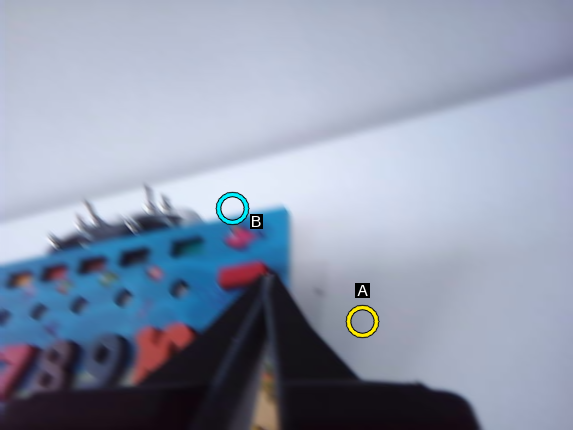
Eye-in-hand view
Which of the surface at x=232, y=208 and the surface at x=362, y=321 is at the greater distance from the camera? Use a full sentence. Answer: Ranking the surface at x=232, y=208 and the surface at x=362, y=321 by depth, the farther comes out as the surface at x=232, y=208.
